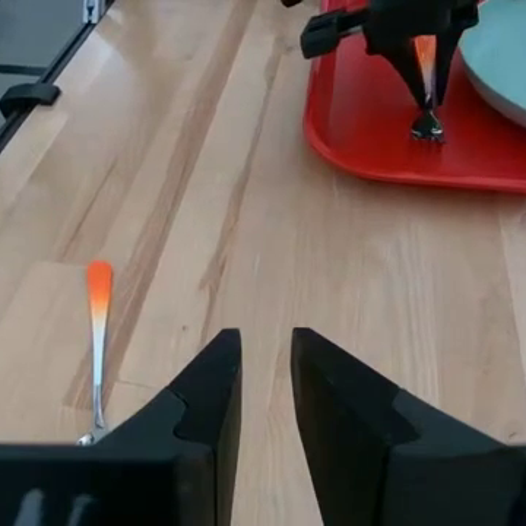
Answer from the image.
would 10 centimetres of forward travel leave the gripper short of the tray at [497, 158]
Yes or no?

yes

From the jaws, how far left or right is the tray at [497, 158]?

Close to 20.8 centimetres to the right.

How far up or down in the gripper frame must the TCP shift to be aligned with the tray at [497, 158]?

0.6 centimetres up in the tool frame.

